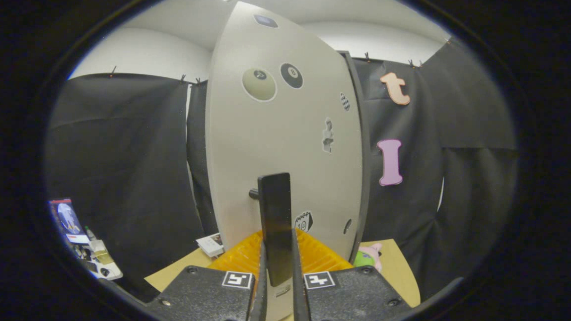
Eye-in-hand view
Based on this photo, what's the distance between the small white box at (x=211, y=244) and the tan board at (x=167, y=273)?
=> roughly 32.1 cm
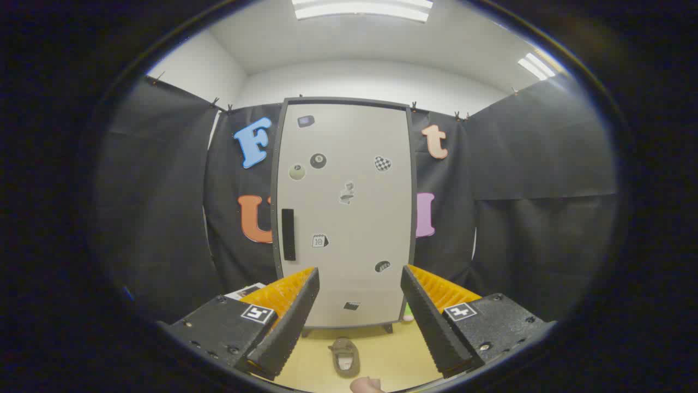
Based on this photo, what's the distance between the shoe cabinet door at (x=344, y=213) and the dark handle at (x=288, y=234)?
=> roughly 15.5 cm
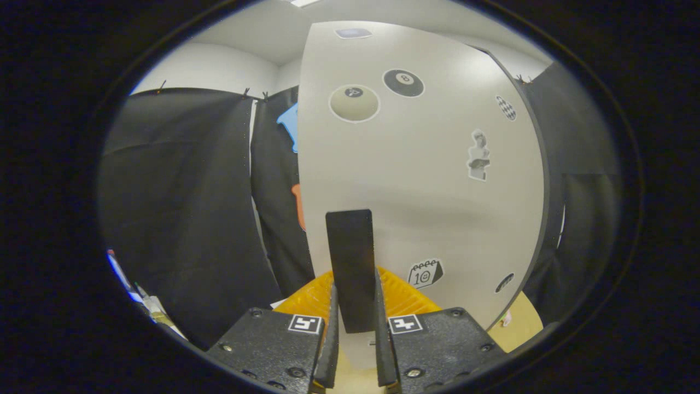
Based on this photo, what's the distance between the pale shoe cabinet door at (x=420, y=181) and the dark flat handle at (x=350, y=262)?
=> roughly 11.1 cm
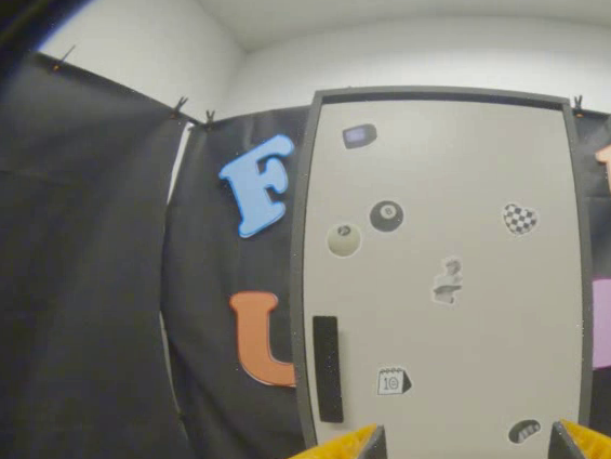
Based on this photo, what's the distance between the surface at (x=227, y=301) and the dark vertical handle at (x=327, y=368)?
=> roughly 86.2 cm
